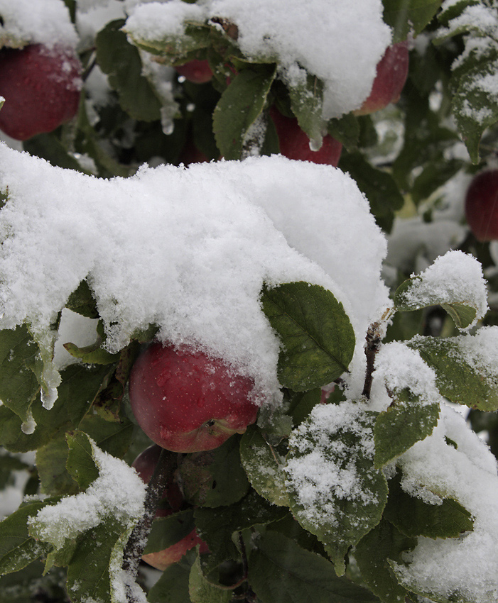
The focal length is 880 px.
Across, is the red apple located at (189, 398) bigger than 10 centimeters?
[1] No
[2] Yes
1
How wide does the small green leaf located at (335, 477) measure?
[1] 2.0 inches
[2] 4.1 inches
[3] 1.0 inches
1
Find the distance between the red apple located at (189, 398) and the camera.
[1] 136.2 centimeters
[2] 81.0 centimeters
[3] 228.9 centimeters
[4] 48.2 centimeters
4
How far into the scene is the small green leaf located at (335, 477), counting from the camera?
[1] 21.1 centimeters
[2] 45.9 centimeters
2
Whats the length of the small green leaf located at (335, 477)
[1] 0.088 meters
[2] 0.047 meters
1
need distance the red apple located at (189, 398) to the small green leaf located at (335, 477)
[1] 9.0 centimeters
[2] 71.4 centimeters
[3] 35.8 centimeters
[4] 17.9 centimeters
1
